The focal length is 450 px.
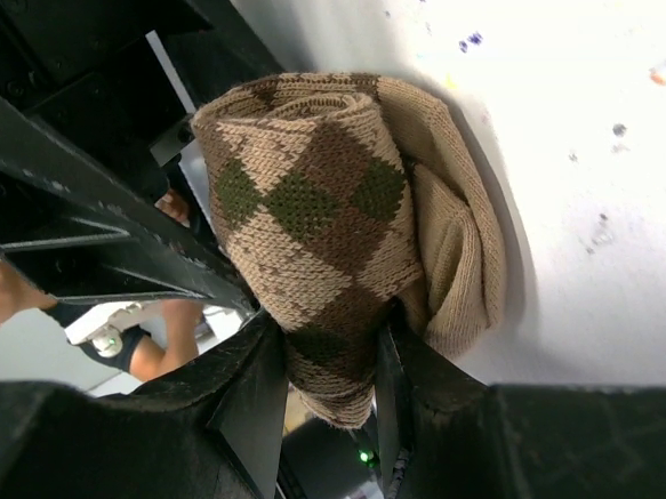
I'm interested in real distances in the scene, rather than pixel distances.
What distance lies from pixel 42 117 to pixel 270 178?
9.7cm

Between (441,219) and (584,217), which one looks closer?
(584,217)

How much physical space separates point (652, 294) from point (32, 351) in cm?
212.7

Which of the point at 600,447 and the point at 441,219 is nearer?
the point at 600,447

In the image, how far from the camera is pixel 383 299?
11.0 cm

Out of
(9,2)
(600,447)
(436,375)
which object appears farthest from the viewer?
(9,2)

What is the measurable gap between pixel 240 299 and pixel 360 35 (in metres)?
0.076

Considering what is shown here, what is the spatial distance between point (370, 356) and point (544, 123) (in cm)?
7.4

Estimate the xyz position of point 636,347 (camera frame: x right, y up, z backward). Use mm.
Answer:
(58, -19, -82)

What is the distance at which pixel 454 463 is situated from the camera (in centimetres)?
3.8

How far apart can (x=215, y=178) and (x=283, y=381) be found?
0.051 m

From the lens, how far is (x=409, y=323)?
0.387ft

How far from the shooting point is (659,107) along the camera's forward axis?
0.197 feet

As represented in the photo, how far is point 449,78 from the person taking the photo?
0.095 m

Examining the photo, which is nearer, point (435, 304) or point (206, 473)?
point (206, 473)

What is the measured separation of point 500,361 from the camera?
0.130 metres

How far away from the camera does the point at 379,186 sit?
0.096 metres

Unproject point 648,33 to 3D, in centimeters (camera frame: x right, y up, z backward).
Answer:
(4.1, 2.8, -5.7)

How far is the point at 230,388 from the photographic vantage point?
0.254ft

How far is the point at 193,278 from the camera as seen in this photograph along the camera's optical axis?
0.393 ft

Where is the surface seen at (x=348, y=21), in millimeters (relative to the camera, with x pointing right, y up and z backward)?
(4, 60, -118)

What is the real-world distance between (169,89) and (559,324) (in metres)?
0.166

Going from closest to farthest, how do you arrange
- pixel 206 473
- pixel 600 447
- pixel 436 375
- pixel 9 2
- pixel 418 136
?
pixel 600 447, pixel 206 473, pixel 436 375, pixel 418 136, pixel 9 2
